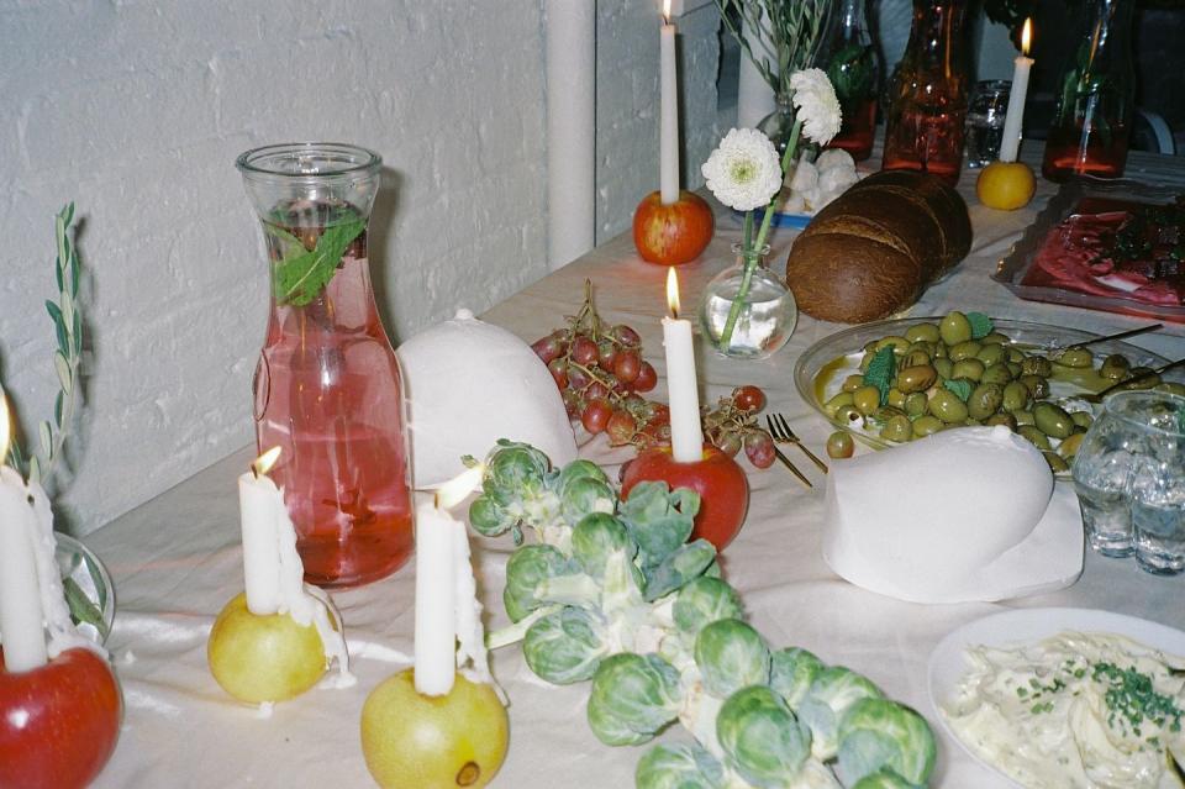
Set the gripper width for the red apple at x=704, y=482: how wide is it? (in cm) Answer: I'd estimate 7.3 cm.
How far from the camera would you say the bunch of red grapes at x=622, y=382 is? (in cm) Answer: It's roughly 125.0 cm from the lens.
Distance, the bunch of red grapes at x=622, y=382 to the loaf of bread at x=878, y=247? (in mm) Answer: It's about 309 mm.
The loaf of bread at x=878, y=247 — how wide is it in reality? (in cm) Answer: 11.2 cm or so.
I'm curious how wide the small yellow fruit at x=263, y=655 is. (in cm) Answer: About 6.3 cm, judging by the image.
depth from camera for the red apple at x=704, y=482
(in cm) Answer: Roughly 98.7 cm from the viewpoint.
